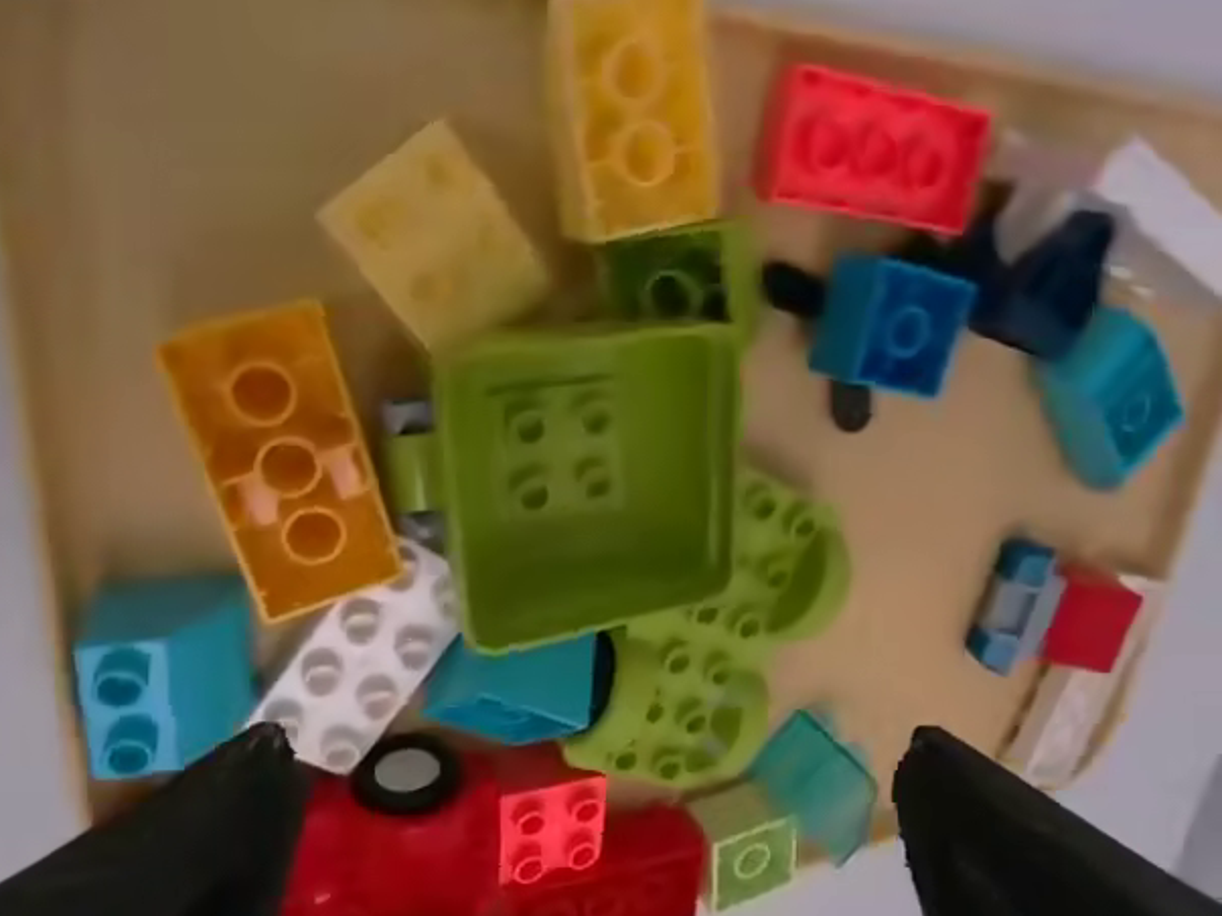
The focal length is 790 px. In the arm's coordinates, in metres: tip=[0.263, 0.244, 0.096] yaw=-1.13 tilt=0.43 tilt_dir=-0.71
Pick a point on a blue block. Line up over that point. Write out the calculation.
Blue block: pixel (165, 645)
Going straight down, the gripper lands at: (437, 542)
Offset right in the image ≈ -0.057 m
Offset up in the image ≈ -0.018 m
Image right, in the arm's axes = (cos(yaw), sin(yaw)) = (cos(-1.13), sin(-1.13)) = (0.427, -0.904)
Image up, in the arm's axes = (-sin(yaw), cos(yaw)) = (0.904, 0.427)
Move = offset right × image right + offset up × image up = -0.057 × (0.427, -0.904) + (-0.018) × (0.904, 0.427) = (-0.041, 0.044) m
Target = tip + move = (0.263, 0.244) + (-0.041, 0.044) = (0.222, 0.288) m
Distance to move = √((-0.041)² + 0.044²) = 0.060 m
Lined up already (within 0.02 m)? 0.060 ≥ 0.02, so no
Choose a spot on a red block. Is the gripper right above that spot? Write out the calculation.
Red block: pixel (854, 144)
Going straight down, the gripper lands at: (437, 542)
Offset right in the image ≈ 0.120 m
Offset up in the image ≈ 0.087 m
Image right, in the arm's axes = (cos(yaw), sin(yaw)) = (cos(-1.13), sin(-1.13)) = (0.427, -0.904)
Image up, in the arm's axes = (-sin(yaw), cos(yaw)) = (0.904, 0.427)
Move = offset right × image right + offset up × image up = 0.120 × (0.427, -0.904) + 0.087 × (0.904, 0.427) = (0.130, -0.071) m
Target = tip + move = (0.263, 0.244) + (0.130, -0.071) = (0.393, 0.173) m
Distance to move = √(0.130² + (-0.071)²) = 0.148 m
Lined up (within 0.02 m)? 0.148 ≥ 0.02, so no
